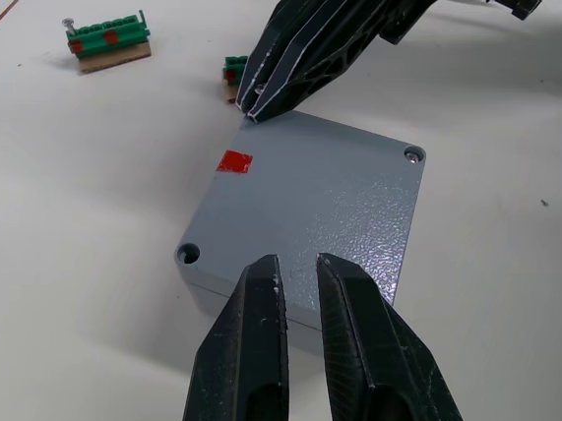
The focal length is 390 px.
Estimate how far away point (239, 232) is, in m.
0.133
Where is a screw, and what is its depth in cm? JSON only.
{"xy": [69, 27], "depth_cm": 23.6}
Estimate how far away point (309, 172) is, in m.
0.143
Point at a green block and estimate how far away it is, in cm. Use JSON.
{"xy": [119, 33], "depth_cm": 23.0}
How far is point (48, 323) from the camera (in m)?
0.175
